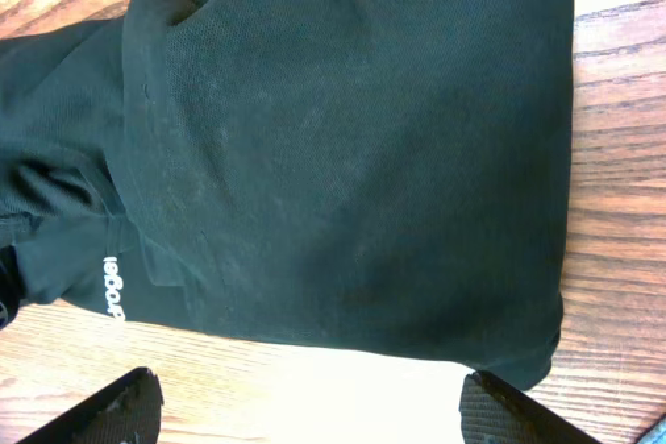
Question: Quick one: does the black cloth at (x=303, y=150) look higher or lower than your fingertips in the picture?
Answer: Higher

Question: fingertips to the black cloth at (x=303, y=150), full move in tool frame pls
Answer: 0.1 in to the left, 1.2 in up and 3.8 in forward

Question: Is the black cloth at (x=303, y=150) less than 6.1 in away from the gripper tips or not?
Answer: Yes

